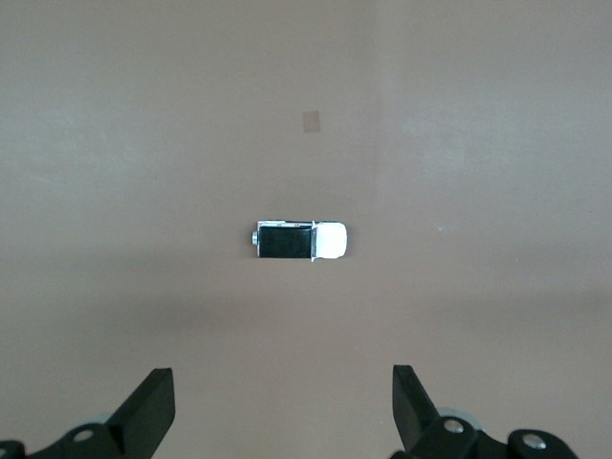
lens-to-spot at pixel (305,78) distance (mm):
516
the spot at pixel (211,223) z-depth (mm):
540
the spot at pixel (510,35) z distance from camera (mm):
515
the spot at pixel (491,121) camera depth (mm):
530
